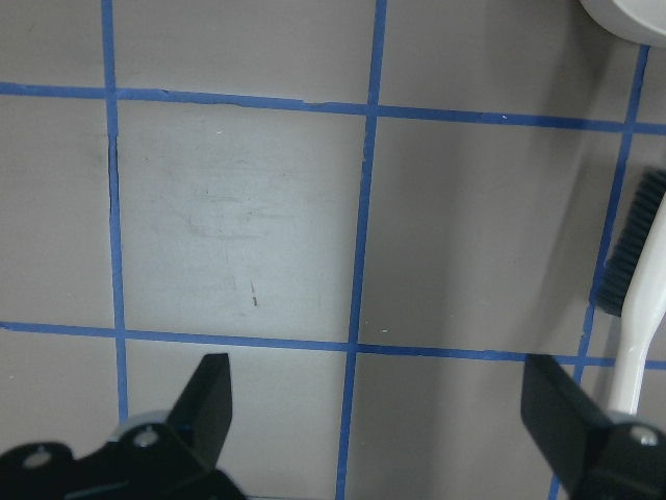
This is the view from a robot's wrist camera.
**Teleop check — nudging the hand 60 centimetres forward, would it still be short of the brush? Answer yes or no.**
no

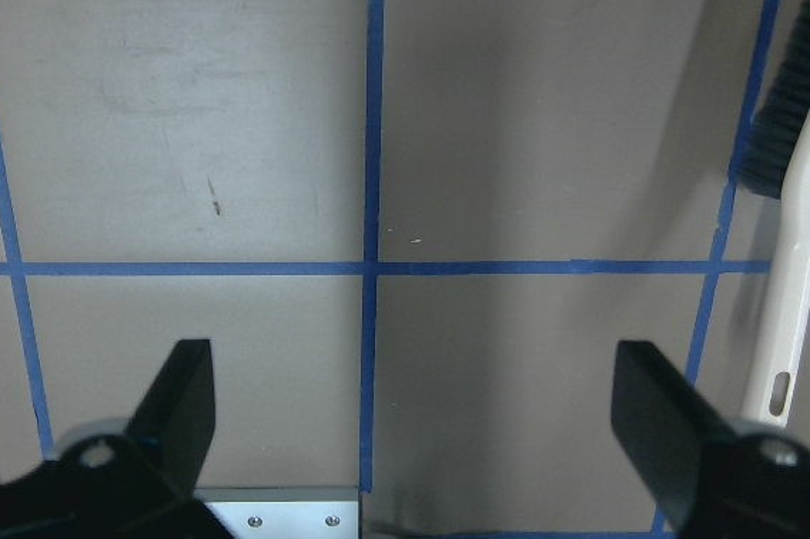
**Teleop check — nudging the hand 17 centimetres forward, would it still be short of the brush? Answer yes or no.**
yes

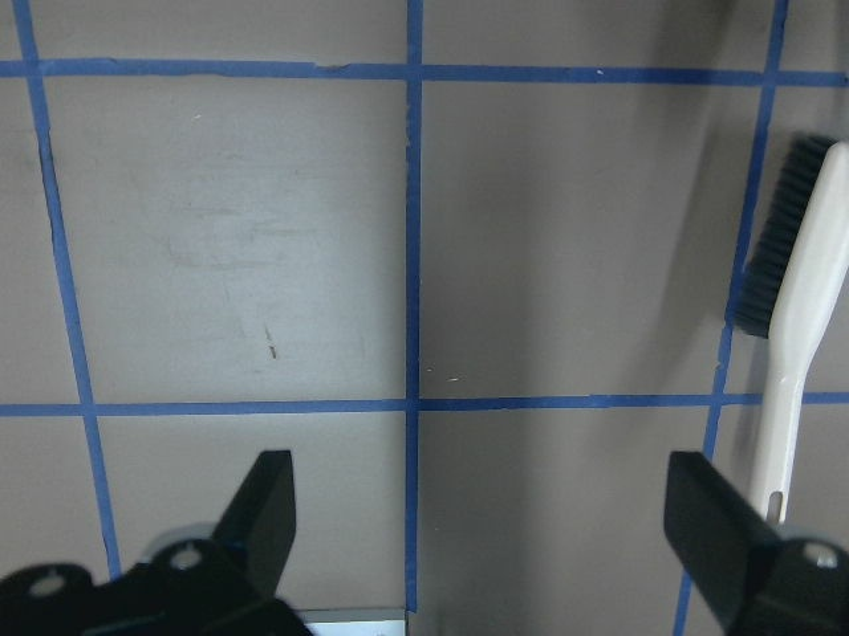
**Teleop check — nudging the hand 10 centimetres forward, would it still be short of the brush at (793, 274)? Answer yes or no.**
yes

